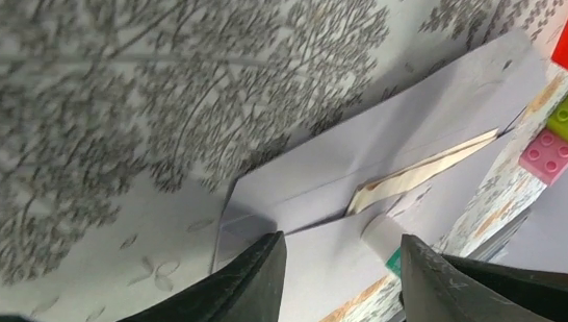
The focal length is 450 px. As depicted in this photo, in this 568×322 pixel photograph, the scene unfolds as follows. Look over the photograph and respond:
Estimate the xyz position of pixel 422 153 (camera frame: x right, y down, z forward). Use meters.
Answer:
(0.062, -0.003, 0.193)

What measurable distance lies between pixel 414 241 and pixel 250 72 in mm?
69

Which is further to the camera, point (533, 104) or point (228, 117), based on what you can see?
point (533, 104)

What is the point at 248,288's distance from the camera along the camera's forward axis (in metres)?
0.10

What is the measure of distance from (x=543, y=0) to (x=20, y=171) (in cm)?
19.4

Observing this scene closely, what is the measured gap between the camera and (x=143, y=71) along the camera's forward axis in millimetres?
82

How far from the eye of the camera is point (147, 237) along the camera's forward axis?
11.0 cm

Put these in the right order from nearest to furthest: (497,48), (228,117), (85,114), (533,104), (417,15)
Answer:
(85,114) < (228,117) < (417,15) < (497,48) < (533,104)

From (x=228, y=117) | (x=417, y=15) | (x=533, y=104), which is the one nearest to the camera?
(x=228, y=117)

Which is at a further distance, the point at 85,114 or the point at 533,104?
the point at 533,104

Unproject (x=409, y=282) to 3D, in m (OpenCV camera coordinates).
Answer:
(0.032, 0.031, 0.109)

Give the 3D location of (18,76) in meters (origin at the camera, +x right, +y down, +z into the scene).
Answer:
(-0.038, -0.012, 0.070)

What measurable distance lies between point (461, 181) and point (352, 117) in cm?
15.1

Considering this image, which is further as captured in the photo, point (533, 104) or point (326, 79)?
point (533, 104)

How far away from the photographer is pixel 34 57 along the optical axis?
7.0cm

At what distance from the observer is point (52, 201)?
0.09 meters

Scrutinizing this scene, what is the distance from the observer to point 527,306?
0.569ft

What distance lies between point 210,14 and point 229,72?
0.01 metres

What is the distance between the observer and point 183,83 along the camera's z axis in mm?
90

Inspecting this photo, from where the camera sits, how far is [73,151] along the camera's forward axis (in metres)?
0.08

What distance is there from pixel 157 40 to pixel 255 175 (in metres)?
0.05

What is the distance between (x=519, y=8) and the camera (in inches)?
6.59

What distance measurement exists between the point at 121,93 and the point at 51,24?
1.6 cm
